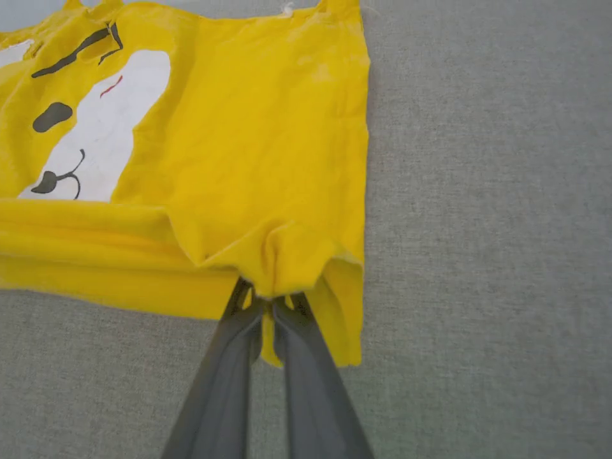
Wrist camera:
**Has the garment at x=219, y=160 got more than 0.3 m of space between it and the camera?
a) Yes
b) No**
b)

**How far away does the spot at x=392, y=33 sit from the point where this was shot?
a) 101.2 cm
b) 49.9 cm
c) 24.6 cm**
c)

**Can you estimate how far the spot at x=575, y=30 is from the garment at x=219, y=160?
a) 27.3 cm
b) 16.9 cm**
a)

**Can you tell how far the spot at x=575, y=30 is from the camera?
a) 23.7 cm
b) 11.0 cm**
a)

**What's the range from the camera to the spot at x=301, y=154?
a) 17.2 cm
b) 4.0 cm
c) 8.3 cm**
a)

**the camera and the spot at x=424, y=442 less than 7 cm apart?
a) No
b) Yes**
a)

